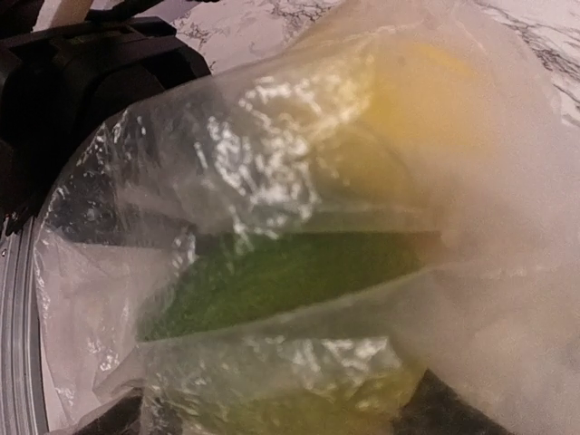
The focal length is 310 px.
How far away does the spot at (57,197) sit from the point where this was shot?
8.5cm.
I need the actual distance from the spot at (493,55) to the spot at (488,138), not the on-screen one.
7.2cm.
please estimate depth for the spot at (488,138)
12.2cm.
